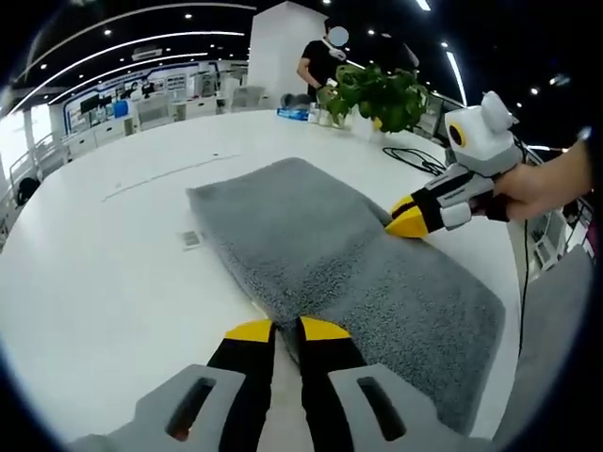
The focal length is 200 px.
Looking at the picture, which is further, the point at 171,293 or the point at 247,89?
the point at 247,89

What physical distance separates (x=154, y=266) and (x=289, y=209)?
0.142m

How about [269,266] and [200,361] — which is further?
[269,266]

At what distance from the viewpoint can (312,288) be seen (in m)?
0.132

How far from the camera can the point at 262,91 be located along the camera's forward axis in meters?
2.228

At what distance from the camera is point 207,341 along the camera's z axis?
109 millimetres

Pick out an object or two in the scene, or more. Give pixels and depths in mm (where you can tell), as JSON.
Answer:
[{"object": "small label", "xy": [191, 239], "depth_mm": 177}, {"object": "potted plant", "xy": [382, 94], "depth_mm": 468}, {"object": "person", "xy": [320, 61], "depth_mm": 1117}, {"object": "grey towel", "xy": [330, 254], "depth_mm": 156}, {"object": "white table", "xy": [104, 273]}, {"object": "black cable", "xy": [415, 160]}]

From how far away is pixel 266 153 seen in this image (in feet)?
1.237

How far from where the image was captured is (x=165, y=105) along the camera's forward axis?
1722 millimetres

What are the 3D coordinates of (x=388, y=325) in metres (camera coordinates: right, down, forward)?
(0.065, 0.067, 0.116)

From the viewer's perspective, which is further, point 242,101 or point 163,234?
point 242,101

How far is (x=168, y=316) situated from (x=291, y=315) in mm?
92

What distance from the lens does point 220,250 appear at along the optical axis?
15.5 cm

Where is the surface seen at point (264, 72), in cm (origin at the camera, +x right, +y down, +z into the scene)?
(-48.8, -251.6, 247.4)

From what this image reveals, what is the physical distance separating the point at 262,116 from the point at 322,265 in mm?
814

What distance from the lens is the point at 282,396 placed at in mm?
87

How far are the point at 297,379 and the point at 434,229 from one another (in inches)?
7.07

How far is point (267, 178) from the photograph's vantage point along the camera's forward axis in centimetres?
23.8
